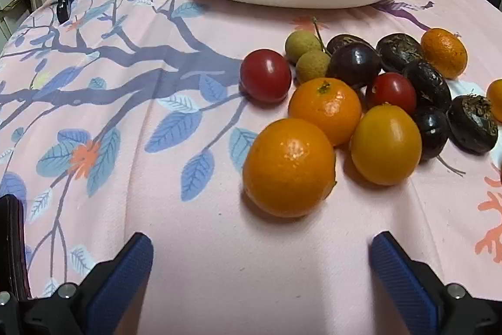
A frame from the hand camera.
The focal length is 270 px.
Before I do anything, I need to know how wide the orange at (288, 173) is. No need to be exact. Answer: About 39 millimetres.
depth from camera for the orange at (288, 173)
No need to be exact. Answer: About 95 millimetres.
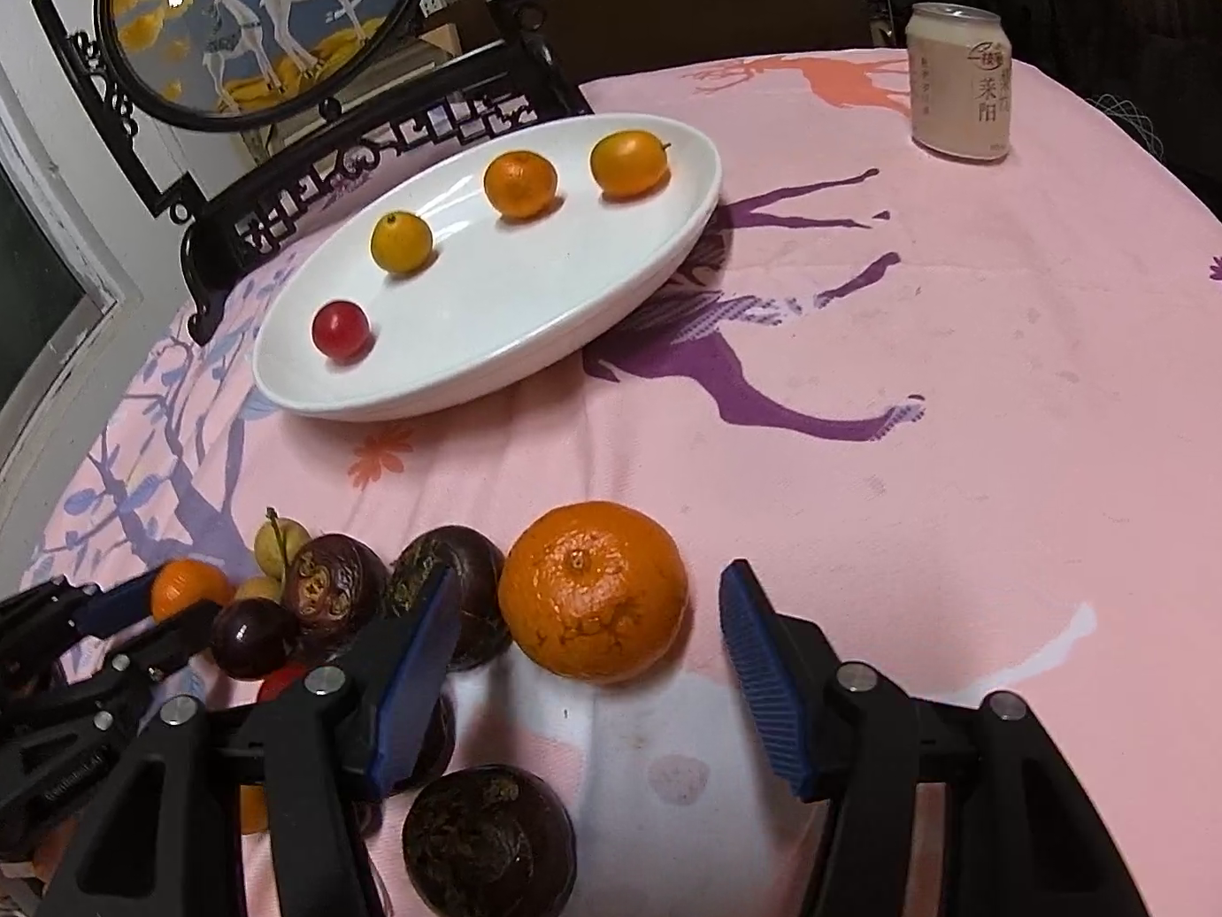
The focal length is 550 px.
Before I do anything, I need to know how wide the mandarin at (594, 589) is. No need to be exact. Answer: About 44 millimetres.
depth from camera for the red tomato at (338, 329)
No need to be exact. Answer: About 235 millimetres.
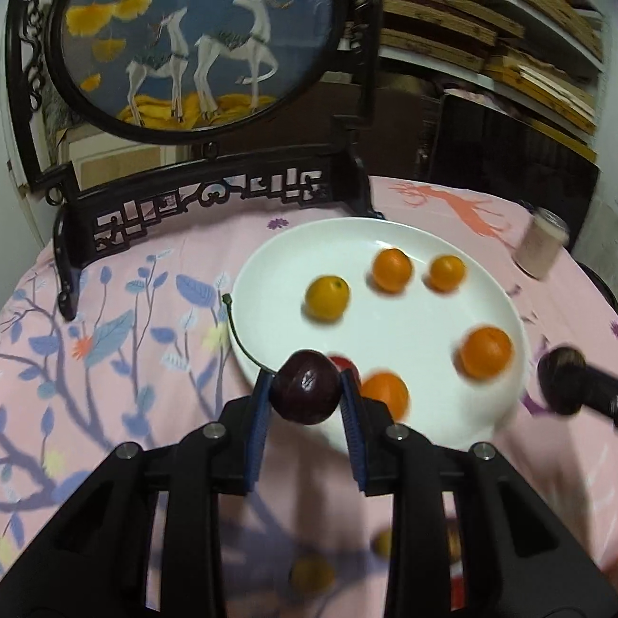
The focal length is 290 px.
Before I do anything, I need to know how wide the dark brown fruit at (305, 389) is. No need to be exact. Answer: About 26 millimetres.
depth from camera for the orange at (487, 348)
No need to be exact. Answer: About 187 millimetres.
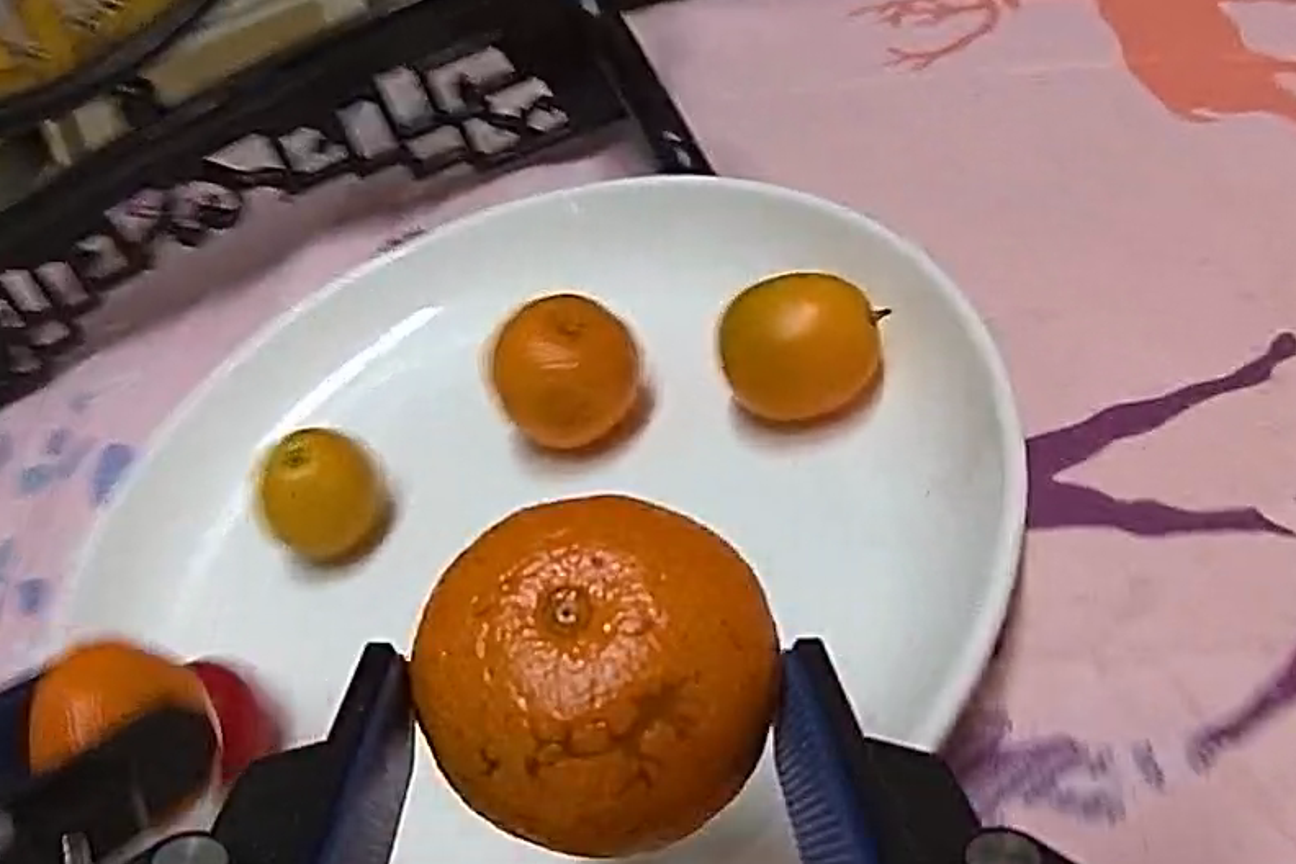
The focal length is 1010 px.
depth from camera for the mandarin at (593, 648)
No need to be exact. Answer: About 106 millimetres.
